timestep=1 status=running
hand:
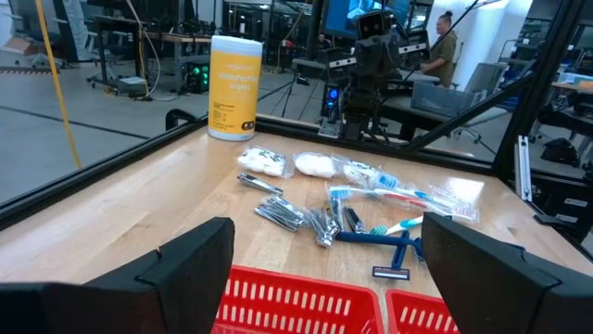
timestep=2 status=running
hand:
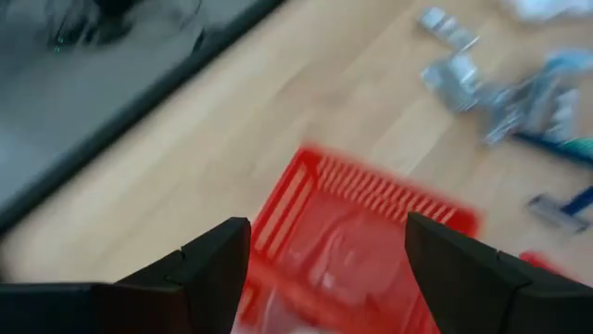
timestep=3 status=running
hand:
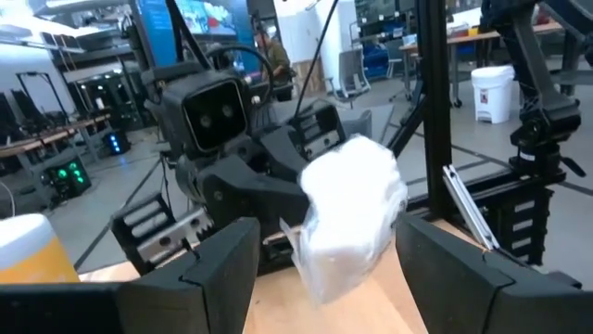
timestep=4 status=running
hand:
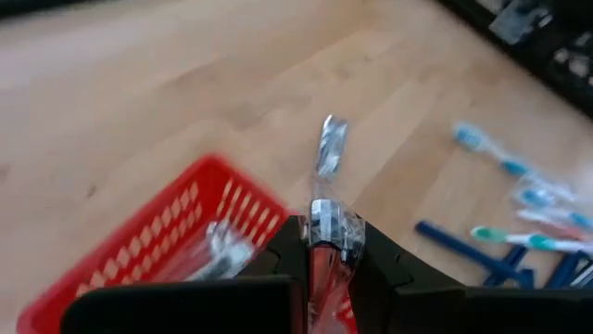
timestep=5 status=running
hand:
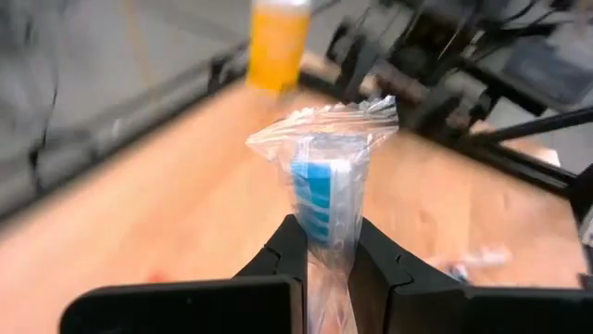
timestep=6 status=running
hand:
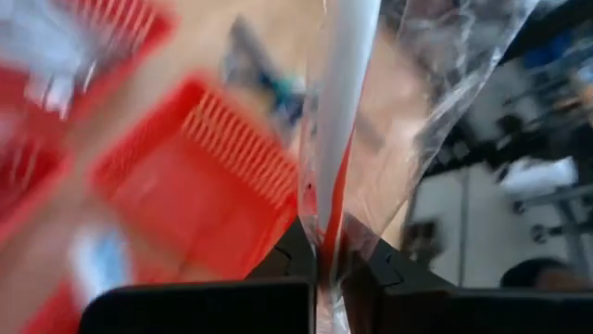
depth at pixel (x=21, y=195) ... 173 millimetres.
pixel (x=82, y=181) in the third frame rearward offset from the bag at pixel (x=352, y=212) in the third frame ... 4009 millimetres.
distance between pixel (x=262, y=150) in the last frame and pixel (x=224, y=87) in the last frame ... 95 millimetres.
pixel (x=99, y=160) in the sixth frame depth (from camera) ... 163 millimetres.
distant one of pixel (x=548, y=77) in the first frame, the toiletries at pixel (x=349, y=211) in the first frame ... Pixel (x=548, y=77) in the first frame.
